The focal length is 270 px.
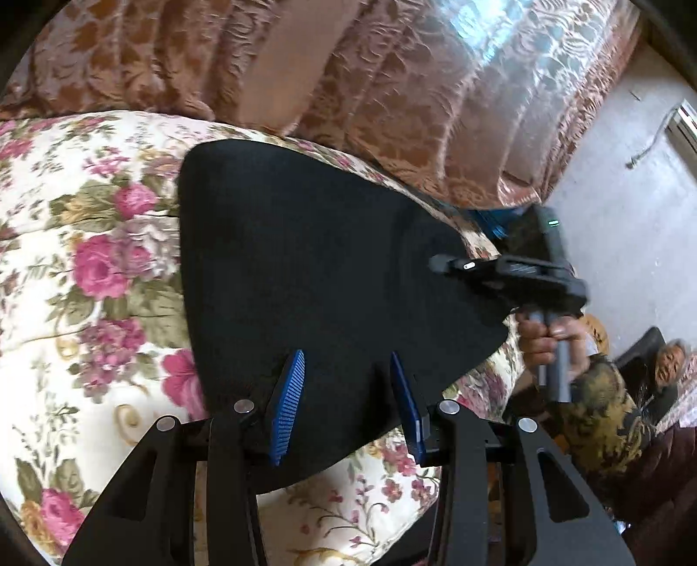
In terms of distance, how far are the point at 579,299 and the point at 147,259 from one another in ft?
1.302

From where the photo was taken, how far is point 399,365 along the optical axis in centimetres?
11.0

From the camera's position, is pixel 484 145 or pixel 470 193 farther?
pixel 470 193

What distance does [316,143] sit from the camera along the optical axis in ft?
1.813

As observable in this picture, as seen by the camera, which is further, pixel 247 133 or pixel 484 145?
pixel 484 145

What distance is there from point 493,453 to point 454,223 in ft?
2.475

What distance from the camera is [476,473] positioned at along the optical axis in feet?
0.160

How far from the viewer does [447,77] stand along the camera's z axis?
38.2cm

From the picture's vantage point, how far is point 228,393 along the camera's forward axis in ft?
0.441

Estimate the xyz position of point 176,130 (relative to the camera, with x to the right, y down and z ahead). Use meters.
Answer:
(-0.242, -0.224, 0.268)

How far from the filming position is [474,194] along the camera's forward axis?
62.2cm

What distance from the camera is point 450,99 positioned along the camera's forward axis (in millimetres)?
419

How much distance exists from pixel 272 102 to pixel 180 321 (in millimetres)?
400

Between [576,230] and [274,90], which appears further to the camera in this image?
[576,230]

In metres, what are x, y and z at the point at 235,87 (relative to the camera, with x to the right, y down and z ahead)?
(-0.194, -0.349, 0.330)

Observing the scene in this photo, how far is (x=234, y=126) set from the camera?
392mm

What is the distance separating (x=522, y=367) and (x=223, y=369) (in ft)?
1.832
